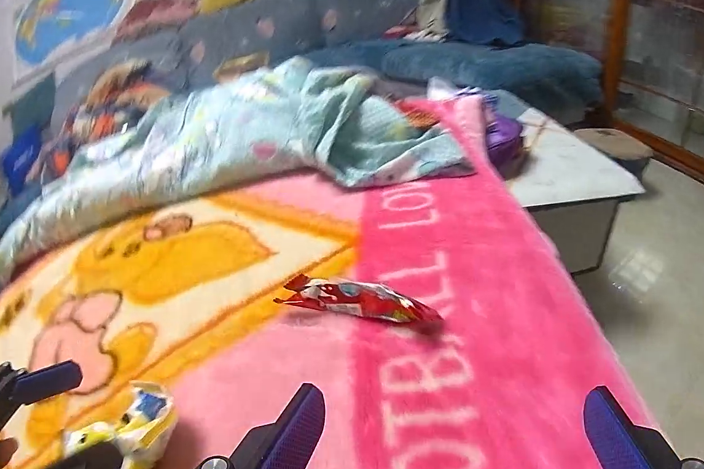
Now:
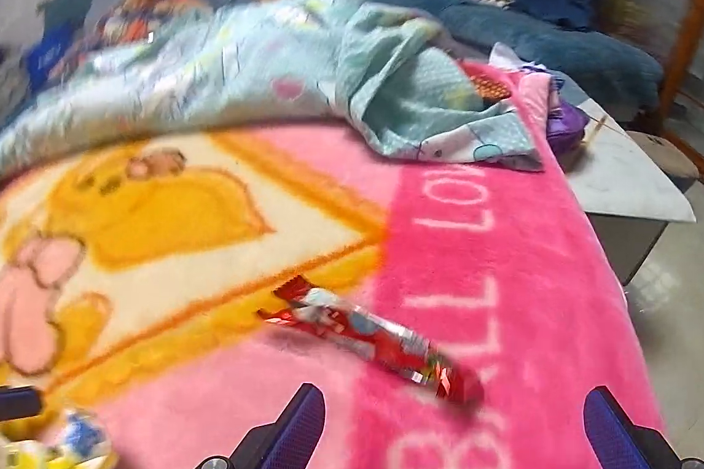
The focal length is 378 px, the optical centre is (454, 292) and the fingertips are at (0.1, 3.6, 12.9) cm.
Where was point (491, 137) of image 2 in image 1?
[429, 156]
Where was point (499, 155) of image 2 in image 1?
[438, 167]
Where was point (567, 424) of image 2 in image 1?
[512, 335]
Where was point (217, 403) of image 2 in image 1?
[252, 369]
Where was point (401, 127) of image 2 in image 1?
[359, 163]
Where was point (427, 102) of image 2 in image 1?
[375, 140]
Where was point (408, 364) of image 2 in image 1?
[386, 309]
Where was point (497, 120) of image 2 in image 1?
[432, 142]
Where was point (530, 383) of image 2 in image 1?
[479, 313]
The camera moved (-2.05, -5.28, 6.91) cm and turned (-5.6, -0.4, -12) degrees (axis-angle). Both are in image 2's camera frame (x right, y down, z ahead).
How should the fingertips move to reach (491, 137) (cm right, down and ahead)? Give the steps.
Same point in image 1: (429, 156)
Lens distortion: too large to triangulate
Depth by eye ≈ 30.0 cm
Right of the camera ≈ 3.1 cm
Down from the camera ≈ -13.1 cm
From the fingertips = (right, down, depth) - fingertips = (3.1, -13.1, 30.0) - (0.1, 3.6, 12.9) = (3.0, -16.7, 17.1) cm
Between the fingers? no
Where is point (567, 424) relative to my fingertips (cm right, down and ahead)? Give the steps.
Same point in image 1: (512, 335)
Lens distortion: too large to triangulate
Depth by eye ≈ 17.0 cm
Right of the camera ≈ 5.5 cm
Down from the camera ≈ 6.4 cm
From the fingertips = (right, down, depth) - fingertips = (5.5, 6.4, 17.0) - (0.1, 3.6, 12.9) = (5.4, 2.8, 4.1) cm
Between the fingers? no
